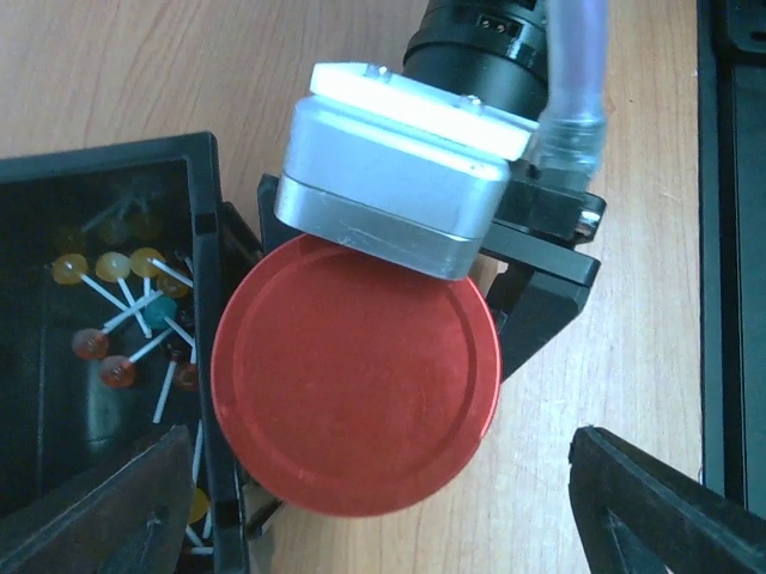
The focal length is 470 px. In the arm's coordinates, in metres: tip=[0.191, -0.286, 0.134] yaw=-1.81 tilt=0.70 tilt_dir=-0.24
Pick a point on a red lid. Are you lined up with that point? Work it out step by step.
Red lid: pixel (357, 361)
Going straight down, the gripper lands at: (382, 457)
Offset right in the picture: about -0.005 m
Offset up in the picture: about 0.019 m
Picture right, in the arm's axes = (cos(yaw), sin(yaw)) = (cos(-1.81), sin(-1.81)) = (-0.237, -0.972)
Picture up, in the arm's axes = (-sin(yaw), cos(yaw)) = (0.972, -0.237)
Move = offset right * picture right + offset up * picture up = -0.005 * (-0.237, -0.972) + 0.019 * (0.972, -0.237) = (0.020, 0.000) m
Goal = tip + move = (0.191, -0.286) + (0.020, 0.000) = (0.211, -0.286) m
Length of the move = sqrt(0.020^2 + 0.000^2) = 0.02000 m
Lined up (within 0.02 m)? 0.02000 >= 0.02, so no
